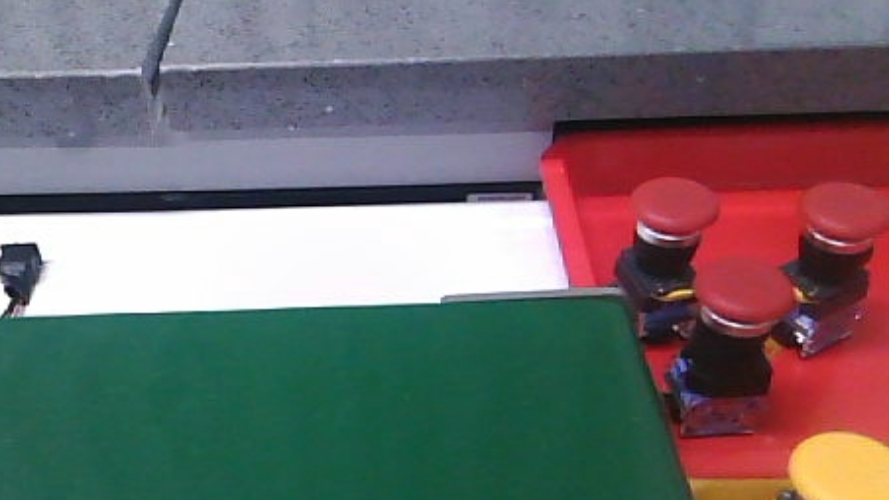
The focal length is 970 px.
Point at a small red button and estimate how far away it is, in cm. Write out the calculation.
Position in the image: (669, 203)
Edges: (632, 206), (718, 206)
Size in pixels = 718 - 632 = 86 px
Actual size ≈ 3.7 cm
Distance from the camera = focal length × actual size / size in pixels = 970 × 3.7 / 86 = 41.7 cm
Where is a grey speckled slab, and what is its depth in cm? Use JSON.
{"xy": [343, 14], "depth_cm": 55.6}
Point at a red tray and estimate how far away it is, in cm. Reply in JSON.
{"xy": [880, 384], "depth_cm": 44.7}
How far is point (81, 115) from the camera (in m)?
0.54
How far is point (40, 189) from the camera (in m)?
0.60
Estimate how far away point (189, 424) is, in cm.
36.4
